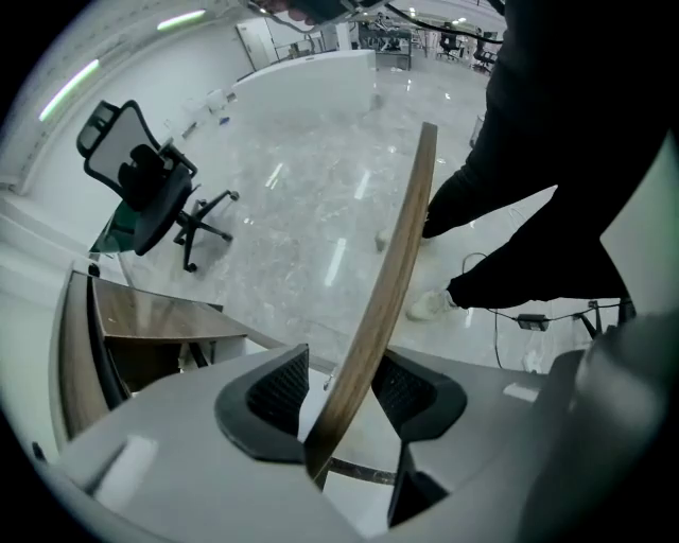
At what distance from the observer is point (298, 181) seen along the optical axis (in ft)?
3.357

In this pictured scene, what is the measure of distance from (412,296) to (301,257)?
1.963ft

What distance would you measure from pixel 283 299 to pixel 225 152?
6.179ft

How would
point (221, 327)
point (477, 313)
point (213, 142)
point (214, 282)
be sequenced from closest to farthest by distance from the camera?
point (221, 327)
point (477, 313)
point (214, 282)
point (213, 142)

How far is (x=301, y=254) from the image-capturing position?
869 millimetres

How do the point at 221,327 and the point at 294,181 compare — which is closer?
the point at 221,327

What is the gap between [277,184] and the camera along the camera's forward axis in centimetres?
105.4

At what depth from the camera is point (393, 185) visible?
90.5 centimetres

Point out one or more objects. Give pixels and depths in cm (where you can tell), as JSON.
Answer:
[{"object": "pale marble floor", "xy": [309, 202], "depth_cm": 96.1}, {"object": "office chair", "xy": [143, 175]}, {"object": "cabinet door", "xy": [399, 255]}]

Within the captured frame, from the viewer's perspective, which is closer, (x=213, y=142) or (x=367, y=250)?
(x=367, y=250)

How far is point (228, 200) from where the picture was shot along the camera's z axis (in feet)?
3.648

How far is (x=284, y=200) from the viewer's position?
0.997 metres

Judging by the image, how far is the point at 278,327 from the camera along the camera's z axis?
2.525ft

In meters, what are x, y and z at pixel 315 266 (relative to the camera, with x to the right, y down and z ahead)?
(-0.113, -0.015, 0.836)

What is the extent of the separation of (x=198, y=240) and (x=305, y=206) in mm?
950

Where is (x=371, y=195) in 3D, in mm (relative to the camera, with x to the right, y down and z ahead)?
(209, -445, 904)

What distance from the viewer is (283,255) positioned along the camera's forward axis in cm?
88.4

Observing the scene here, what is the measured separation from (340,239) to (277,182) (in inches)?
26.90
